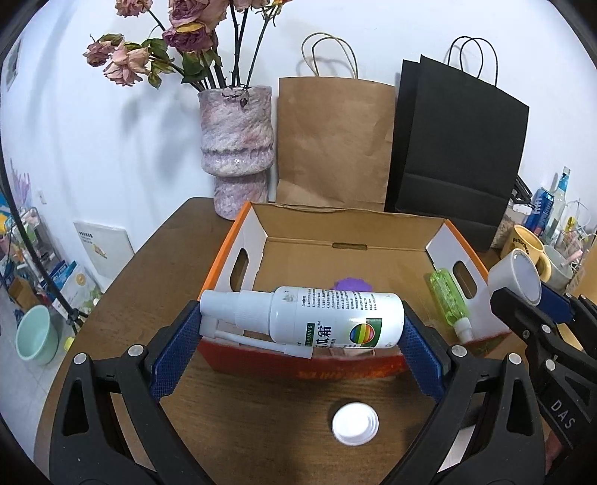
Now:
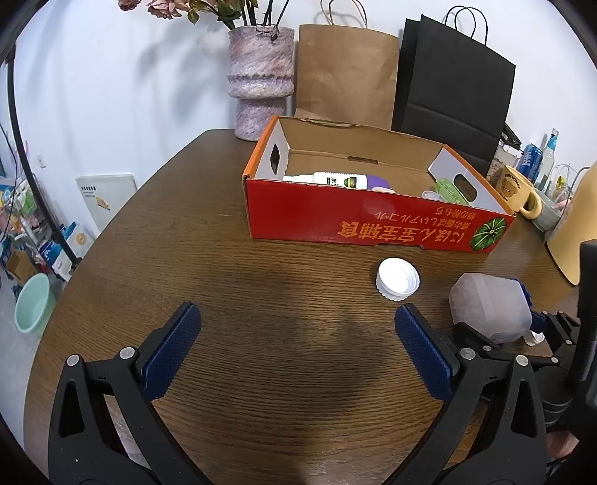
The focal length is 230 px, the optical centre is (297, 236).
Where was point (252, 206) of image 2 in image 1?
[202, 353]
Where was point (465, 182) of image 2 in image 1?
[464, 272]
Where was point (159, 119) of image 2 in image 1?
[145, 180]
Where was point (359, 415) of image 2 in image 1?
out of view
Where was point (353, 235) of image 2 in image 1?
[313, 377]
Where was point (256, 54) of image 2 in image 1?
[226, 124]
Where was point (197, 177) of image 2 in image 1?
[169, 273]
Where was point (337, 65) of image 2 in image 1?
[322, 128]
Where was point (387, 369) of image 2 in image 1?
out of view
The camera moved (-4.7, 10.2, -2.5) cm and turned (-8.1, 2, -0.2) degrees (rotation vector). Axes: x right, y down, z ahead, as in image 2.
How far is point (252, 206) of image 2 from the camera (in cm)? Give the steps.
Match in image 1: (202, 353)
Lens distortion: too large to triangulate
Depth ~ 20.0 cm
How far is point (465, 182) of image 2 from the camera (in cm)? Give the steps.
Match in image 1: (464, 272)
Lens distortion: too large to triangulate
Depth ~ 29.4 cm
